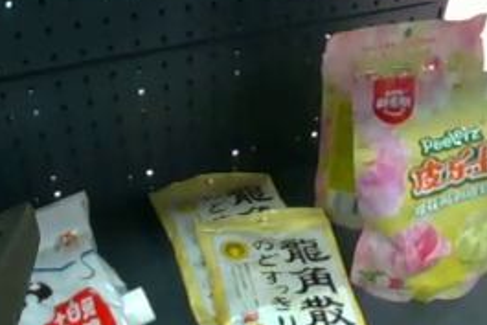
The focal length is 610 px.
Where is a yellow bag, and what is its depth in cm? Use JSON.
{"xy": [289, 309], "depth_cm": 52.0}
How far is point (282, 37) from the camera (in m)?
0.595
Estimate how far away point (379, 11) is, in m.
0.617
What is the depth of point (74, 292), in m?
0.499
